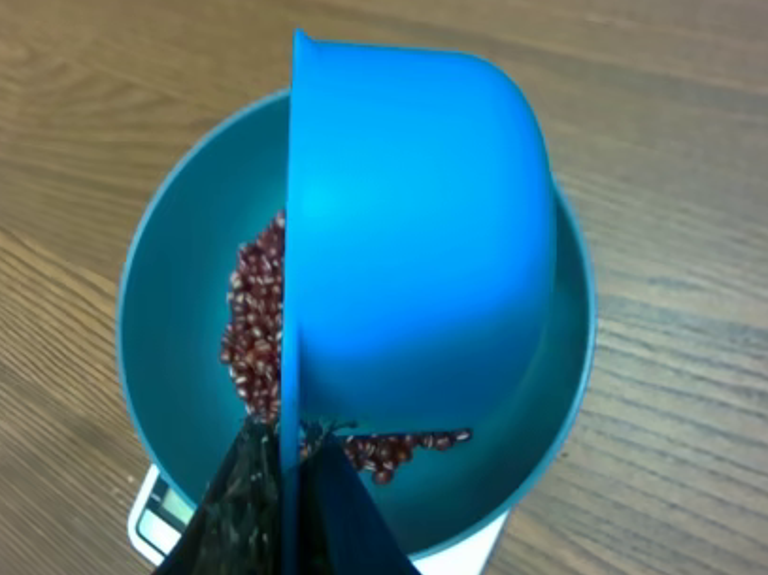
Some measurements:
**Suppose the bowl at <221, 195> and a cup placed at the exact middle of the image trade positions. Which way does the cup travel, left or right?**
Left.

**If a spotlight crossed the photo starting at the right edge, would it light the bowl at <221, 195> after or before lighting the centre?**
After.

